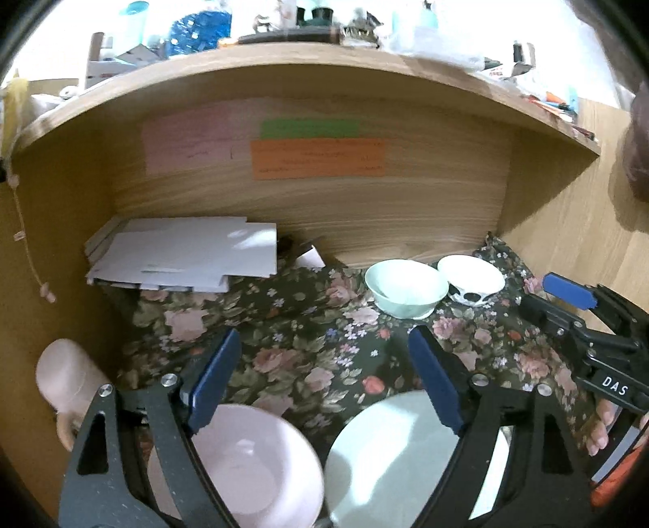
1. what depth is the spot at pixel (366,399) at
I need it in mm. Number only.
268
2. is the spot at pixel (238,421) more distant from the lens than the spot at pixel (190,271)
Nope
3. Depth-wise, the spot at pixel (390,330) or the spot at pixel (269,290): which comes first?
spot at pixel (269,290)
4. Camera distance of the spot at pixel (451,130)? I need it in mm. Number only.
353
